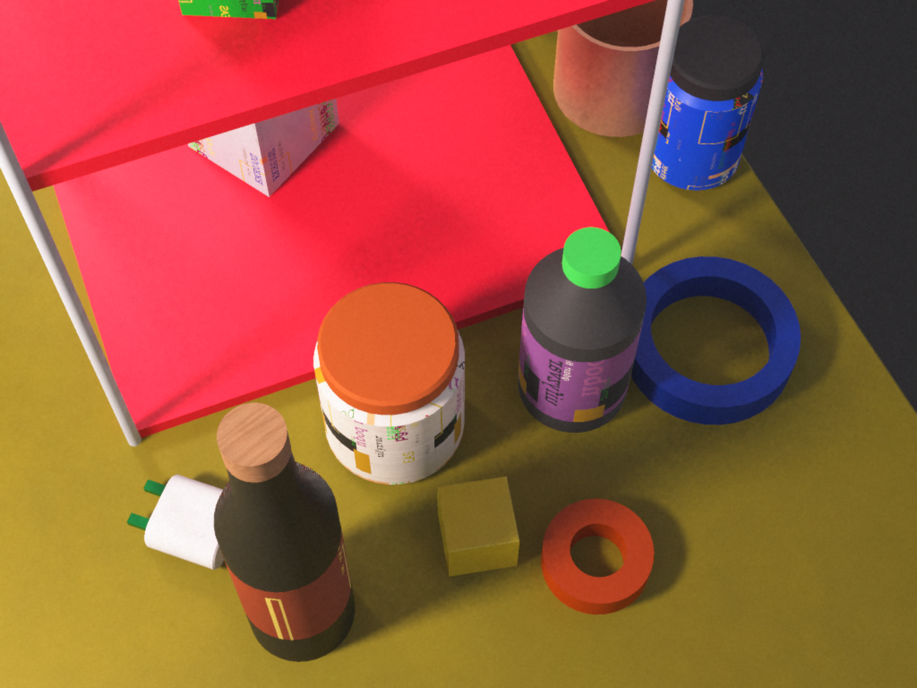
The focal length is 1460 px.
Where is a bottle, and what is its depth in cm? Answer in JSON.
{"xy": [281, 539], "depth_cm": 67.5}
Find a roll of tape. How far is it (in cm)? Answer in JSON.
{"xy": [610, 528], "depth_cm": 83.1}
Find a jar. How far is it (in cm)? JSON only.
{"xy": [390, 382], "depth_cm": 77.8}
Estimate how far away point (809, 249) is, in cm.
203.9
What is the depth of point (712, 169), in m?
0.939
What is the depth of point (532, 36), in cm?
69.4
